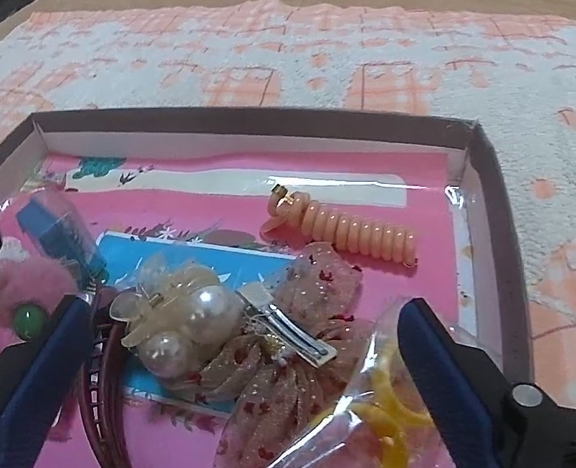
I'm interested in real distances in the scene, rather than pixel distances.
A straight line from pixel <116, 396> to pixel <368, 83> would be 271 mm long.
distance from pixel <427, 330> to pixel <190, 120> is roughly 205 mm
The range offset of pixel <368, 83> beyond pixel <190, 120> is 59 mm.
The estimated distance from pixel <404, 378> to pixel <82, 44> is 518 mm.
